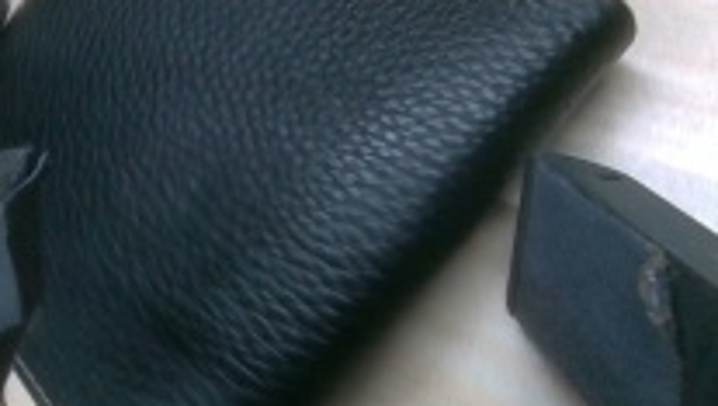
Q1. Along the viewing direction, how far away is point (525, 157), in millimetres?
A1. 117 millimetres

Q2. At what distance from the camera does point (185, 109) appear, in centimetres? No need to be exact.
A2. 13 centimetres

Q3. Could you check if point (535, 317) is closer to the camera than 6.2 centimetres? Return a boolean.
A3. false

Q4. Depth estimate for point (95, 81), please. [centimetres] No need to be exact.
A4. 14 centimetres

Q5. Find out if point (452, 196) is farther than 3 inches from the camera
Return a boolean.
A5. true

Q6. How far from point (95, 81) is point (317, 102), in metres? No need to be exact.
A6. 0.05 metres

